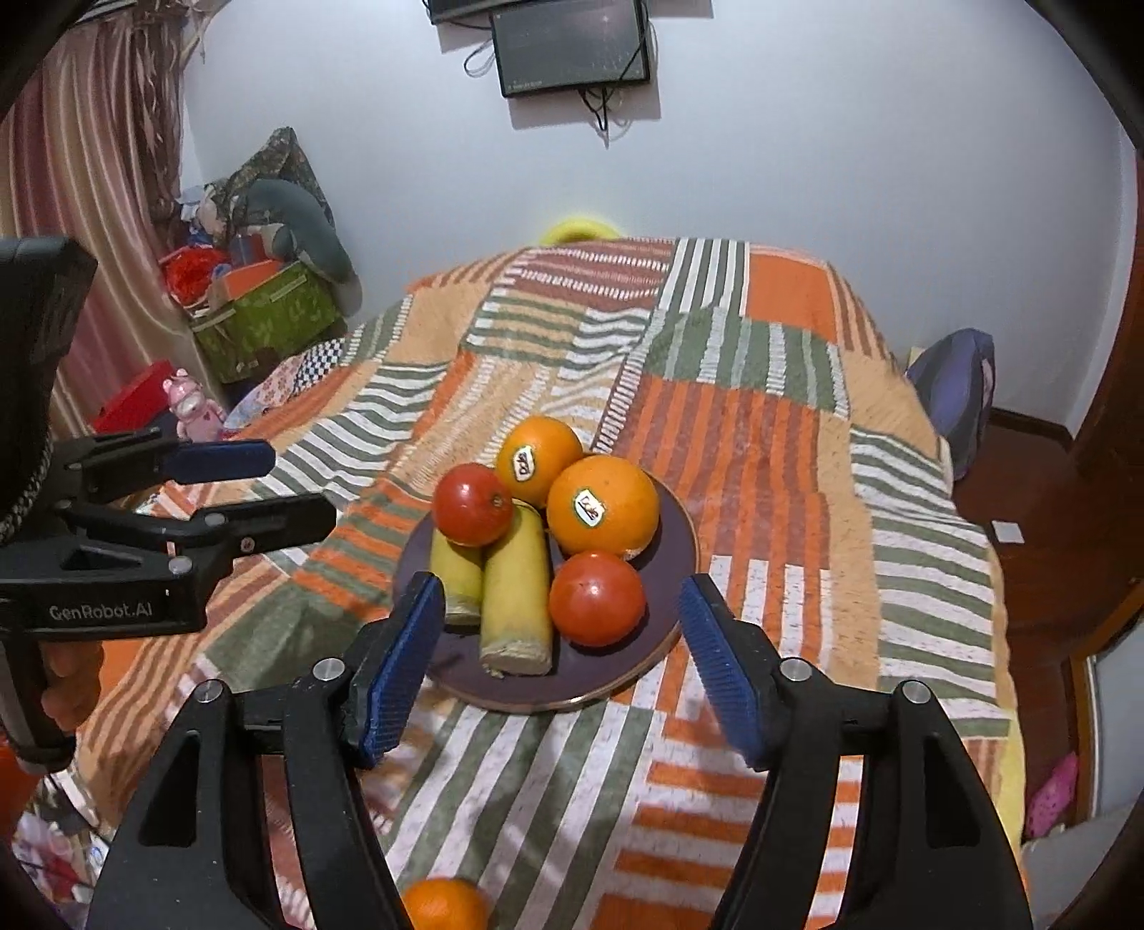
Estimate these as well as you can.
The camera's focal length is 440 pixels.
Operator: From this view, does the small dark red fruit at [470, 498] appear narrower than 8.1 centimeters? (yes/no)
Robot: yes
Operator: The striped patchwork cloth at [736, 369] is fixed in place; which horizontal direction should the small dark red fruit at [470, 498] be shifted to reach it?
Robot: right
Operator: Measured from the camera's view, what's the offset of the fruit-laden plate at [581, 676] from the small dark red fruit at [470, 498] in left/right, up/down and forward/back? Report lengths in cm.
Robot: right 6.0, then down 9.1, then back 2.7
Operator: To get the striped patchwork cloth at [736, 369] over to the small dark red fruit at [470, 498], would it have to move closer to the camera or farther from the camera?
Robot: closer
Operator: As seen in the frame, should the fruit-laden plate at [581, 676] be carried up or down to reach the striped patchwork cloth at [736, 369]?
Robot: up
